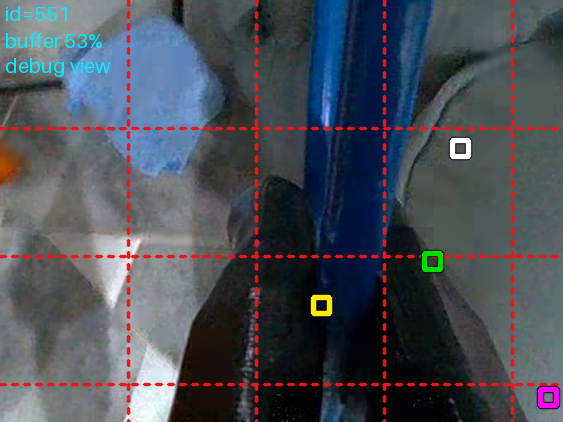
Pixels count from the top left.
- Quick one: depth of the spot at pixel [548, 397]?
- About 209 mm.
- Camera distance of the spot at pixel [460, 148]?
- About 256 mm.
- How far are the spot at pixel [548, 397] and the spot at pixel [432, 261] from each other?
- About 178 mm.
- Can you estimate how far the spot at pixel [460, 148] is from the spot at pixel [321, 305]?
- About 213 mm.
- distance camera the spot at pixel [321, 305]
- About 66 mm.
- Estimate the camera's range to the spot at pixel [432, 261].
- About 70 mm.
